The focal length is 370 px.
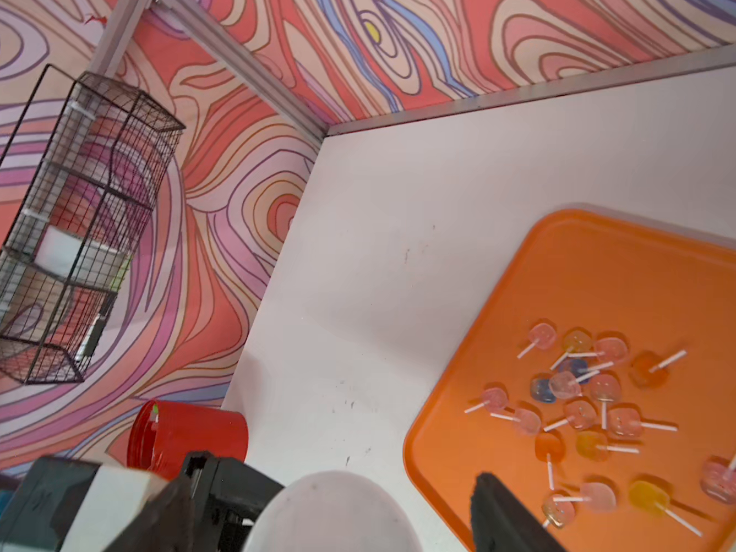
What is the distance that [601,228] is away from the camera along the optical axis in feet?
1.247

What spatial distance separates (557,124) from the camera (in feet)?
1.488

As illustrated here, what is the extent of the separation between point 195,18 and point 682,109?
68.2 centimetres

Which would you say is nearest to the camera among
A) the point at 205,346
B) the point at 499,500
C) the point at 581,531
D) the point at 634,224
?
the point at 499,500

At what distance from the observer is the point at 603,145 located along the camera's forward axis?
0.412 meters

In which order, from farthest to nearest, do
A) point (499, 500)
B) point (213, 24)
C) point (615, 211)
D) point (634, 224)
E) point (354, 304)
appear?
point (213, 24) > point (354, 304) > point (615, 211) > point (634, 224) > point (499, 500)

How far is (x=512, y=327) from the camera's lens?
400 millimetres

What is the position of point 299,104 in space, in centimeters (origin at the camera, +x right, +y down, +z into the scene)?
(-14.6, -33.0, 76.4)

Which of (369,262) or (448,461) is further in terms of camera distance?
(369,262)

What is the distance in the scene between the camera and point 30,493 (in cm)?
12.3

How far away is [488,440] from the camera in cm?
37.5

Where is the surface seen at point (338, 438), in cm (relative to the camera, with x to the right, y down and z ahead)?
(-4.2, 20.4, 49.2)

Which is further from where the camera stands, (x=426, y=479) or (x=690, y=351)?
(x=426, y=479)

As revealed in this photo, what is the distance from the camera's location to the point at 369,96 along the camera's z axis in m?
0.667

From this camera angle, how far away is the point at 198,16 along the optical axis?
61.4 centimetres

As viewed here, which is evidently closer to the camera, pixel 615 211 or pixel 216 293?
pixel 615 211

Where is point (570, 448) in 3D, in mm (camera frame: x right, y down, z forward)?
(172, 139, 333)

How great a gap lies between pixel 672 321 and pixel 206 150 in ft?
2.297

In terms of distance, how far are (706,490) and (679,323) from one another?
11.3cm

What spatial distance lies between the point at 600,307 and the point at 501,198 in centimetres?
16.5

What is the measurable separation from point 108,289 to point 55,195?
0.172 metres

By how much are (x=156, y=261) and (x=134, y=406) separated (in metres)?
0.259

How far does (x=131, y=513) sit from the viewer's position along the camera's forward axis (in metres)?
0.126
